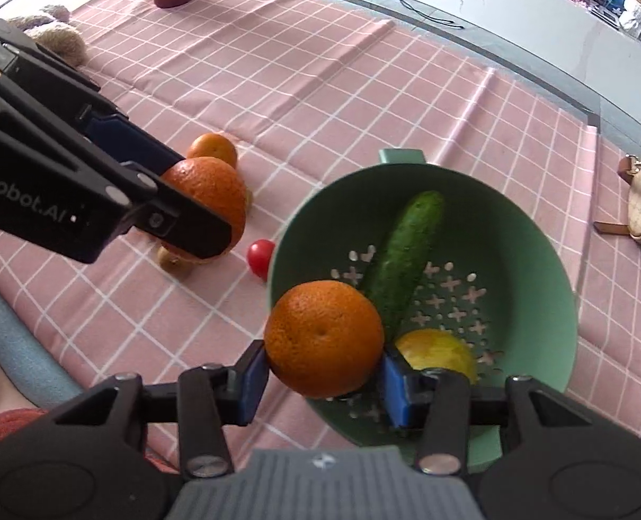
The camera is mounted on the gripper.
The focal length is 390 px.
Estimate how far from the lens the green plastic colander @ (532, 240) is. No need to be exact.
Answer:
Approximately 25 cm.
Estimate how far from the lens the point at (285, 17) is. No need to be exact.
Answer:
Approximately 49 cm.
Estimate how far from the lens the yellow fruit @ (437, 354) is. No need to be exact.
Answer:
Approximately 22 cm.
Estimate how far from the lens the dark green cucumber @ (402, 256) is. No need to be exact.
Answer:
Approximately 25 cm.
